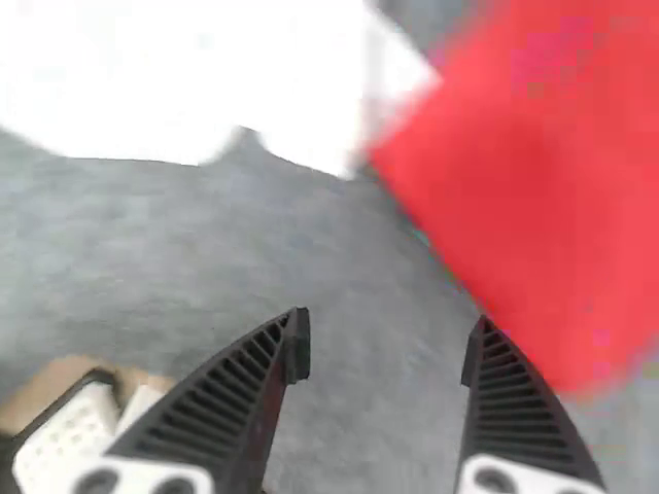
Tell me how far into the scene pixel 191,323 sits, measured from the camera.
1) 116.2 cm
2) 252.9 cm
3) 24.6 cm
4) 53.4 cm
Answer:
3)
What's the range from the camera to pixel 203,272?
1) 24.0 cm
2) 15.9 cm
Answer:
1)
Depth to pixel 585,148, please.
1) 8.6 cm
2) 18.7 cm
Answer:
2)
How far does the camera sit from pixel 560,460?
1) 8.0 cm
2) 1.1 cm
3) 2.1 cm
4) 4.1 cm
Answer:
1)
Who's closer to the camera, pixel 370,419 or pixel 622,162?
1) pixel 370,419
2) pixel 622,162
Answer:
2)
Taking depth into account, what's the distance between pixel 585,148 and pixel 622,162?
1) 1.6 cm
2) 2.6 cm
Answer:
1)
